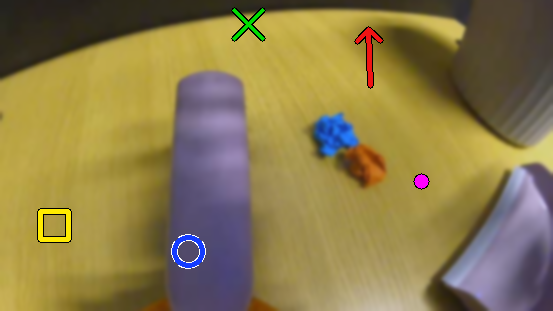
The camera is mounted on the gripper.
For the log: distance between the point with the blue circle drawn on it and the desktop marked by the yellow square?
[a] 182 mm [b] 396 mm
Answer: [a] 182 mm
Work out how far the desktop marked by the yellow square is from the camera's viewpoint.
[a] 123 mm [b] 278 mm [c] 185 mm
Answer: [c] 185 mm
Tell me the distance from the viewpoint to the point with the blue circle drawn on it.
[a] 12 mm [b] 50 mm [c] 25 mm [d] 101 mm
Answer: [d] 101 mm
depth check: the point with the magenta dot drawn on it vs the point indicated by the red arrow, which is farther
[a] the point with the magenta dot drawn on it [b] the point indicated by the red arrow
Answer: [b] the point indicated by the red arrow
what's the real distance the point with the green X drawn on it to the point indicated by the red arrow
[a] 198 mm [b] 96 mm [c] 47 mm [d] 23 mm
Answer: [a] 198 mm
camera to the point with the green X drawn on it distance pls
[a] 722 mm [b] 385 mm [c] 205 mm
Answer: [b] 385 mm
